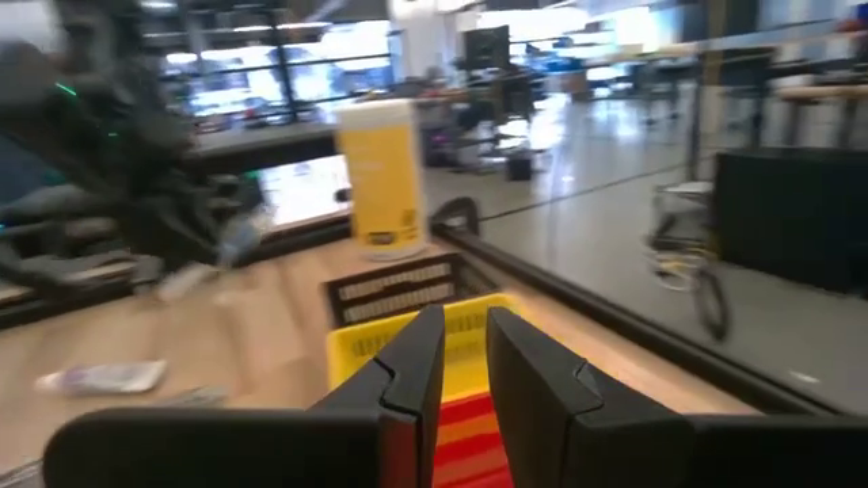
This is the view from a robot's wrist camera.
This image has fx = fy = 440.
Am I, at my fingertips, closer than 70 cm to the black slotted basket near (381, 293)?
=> yes
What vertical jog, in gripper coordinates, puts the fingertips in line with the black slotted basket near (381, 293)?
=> 15.7 cm down
